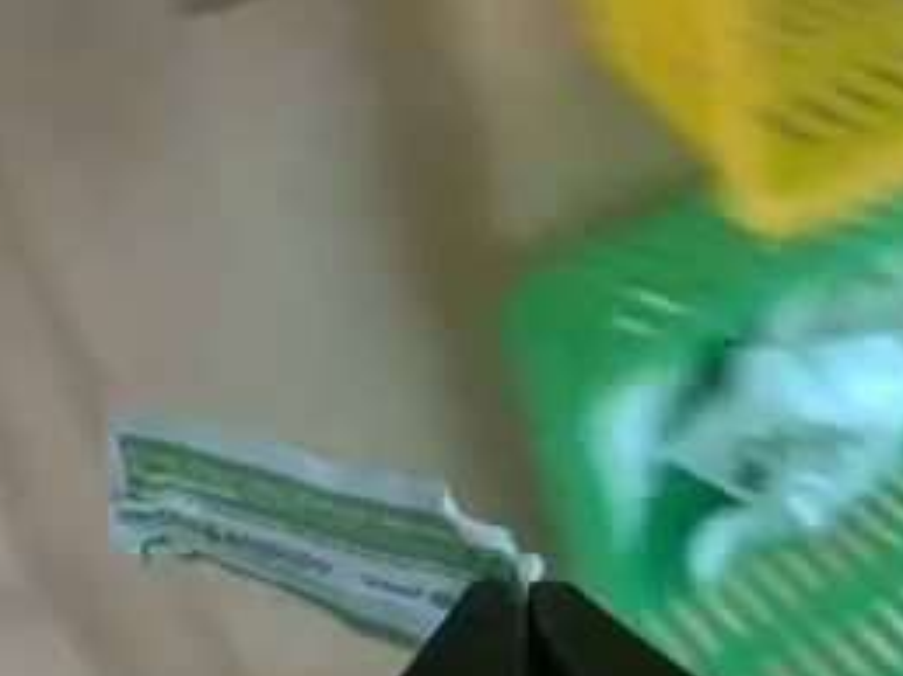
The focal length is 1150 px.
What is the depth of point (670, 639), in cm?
24.9
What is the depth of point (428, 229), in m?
0.200
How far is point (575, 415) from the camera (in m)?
0.179
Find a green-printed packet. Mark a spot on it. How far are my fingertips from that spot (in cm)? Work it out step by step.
Where the fingertips would meet: at (548, 645), depth ≈ 10.9 cm
Green-printed packet: at (362, 541), depth ≈ 12.1 cm
Forward = object depth - fingertip depth = 12.1 - 10.9 = 1.2 cm
Right of the fingertips ≈ -1.8 cm
Down from the fingertips ≈ -0.9 cm
Straight-line distance = √(forward² + right² + down²) = √(1.2² + (-1.8)² + (-0.9)²) = 2.3 cm
